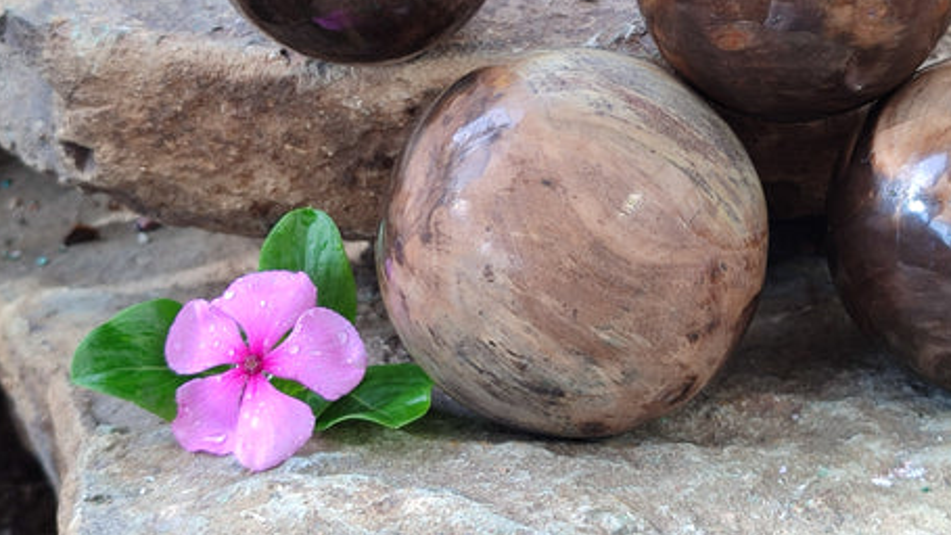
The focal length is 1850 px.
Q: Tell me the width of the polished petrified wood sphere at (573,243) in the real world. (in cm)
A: 7.3
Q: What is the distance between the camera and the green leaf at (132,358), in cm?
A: 37.0
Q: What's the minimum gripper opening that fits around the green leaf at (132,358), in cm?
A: 1.9
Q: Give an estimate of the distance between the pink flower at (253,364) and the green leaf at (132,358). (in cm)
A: 2.7
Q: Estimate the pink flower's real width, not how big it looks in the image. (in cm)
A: 4.0
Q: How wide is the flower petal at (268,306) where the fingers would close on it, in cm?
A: 1.7
